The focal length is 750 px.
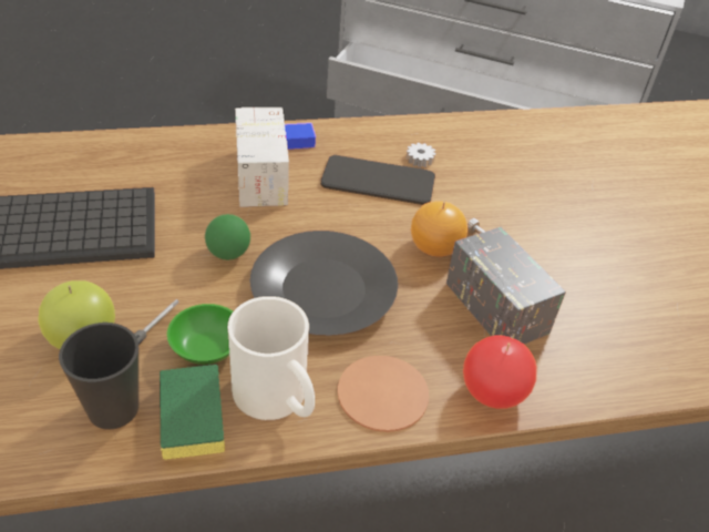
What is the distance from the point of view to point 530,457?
1.62m

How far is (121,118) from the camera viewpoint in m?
2.43

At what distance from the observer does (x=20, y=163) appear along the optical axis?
1.05m

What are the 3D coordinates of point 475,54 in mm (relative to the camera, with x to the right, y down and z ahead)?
(307, -534, 1909)

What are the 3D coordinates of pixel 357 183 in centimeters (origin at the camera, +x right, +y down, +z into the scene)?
(0.4, -11.6, 105.9)

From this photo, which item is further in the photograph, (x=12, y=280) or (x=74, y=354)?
(x=12, y=280)

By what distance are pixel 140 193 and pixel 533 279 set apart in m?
0.52

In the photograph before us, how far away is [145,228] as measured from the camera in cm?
94.4

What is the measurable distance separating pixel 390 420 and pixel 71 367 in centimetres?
32.1

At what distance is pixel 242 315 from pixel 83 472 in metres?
0.21

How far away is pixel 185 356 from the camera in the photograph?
0.79 meters

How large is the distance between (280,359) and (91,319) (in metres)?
0.22

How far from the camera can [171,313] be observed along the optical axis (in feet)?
2.85

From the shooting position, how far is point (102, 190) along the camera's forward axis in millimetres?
998

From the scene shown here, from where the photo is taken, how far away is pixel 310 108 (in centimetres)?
255.5

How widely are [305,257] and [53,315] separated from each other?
30.9 cm

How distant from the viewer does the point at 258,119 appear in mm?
1041

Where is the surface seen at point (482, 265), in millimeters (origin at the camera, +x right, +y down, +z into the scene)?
(146, -1, 860)

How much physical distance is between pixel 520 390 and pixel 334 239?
1.043 ft
